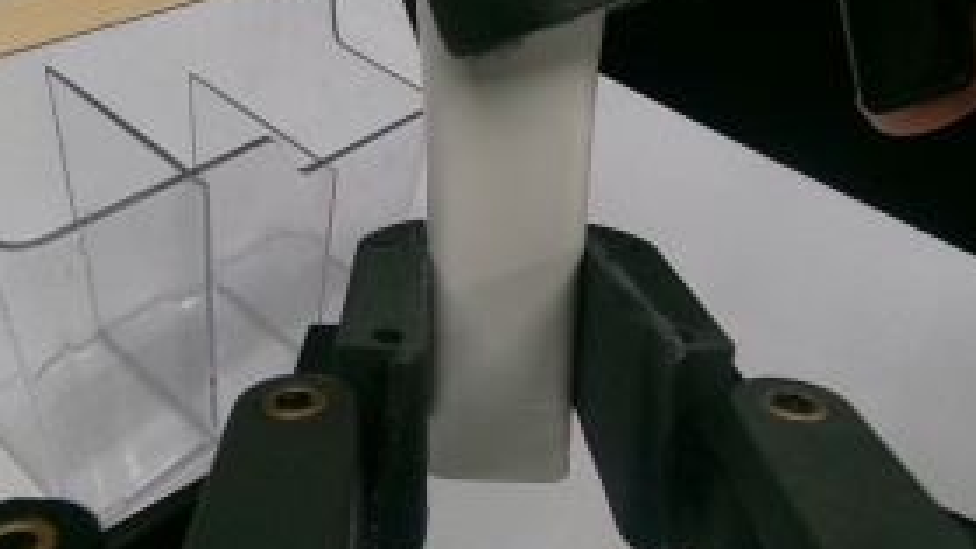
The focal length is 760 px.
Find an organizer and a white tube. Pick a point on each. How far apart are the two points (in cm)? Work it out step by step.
Organizer: pixel (194, 246), depth ≈ 16.8 cm
White tube: pixel (505, 99), depth ≈ 8.1 cm
Offset across the image ≈ 6.4 cm
Depth offset = 16.8 − 8.1 = 8.7 cm
Straight-line distance = √(offset across the image² + depth offset²) = √(6.4² + 8.7²) = 10.8 cm
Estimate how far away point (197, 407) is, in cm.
20.8
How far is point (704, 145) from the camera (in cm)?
40.6
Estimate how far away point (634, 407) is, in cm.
7.7
